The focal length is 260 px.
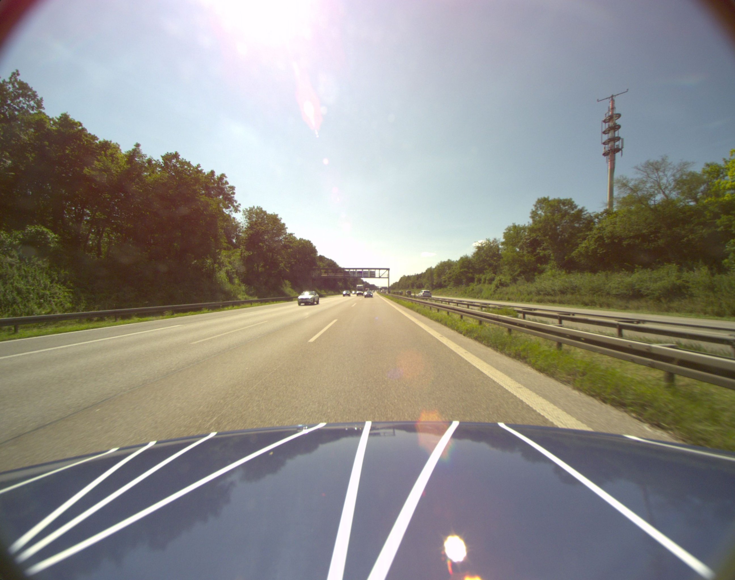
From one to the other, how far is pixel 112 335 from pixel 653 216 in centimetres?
4232

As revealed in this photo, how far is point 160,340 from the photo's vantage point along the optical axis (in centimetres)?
942

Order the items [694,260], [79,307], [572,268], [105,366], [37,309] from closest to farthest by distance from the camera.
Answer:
1. [105,366]
2. [37,309]
3. [79,307]
4. [694,260]
5. [572,268]

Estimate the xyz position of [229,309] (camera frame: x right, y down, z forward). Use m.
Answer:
(-13.20, 1.59, 24.48)

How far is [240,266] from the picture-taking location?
150 ft

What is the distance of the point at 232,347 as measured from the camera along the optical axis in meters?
7.94

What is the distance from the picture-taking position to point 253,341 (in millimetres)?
8818

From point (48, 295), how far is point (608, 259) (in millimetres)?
59901

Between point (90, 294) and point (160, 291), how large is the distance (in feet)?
18.4

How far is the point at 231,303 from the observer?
84.0ft

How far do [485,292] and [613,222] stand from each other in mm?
29820

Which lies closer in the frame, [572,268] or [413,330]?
[413,330]

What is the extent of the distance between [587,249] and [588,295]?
24.4ft

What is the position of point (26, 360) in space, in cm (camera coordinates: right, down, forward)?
(-937, 184, 705)

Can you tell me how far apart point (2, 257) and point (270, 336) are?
59.8 feet

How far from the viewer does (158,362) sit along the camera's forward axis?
21.0 feet

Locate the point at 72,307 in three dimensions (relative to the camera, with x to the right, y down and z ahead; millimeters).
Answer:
(-17235, 838, 14986)

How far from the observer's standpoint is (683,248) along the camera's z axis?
25.1 meters

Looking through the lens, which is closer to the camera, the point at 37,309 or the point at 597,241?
the point at 37,309

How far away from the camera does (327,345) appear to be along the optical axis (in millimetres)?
7904

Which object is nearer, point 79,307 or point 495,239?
point 79,307

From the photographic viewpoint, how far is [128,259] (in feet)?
68.2

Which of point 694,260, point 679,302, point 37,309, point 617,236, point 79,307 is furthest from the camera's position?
point 617,236
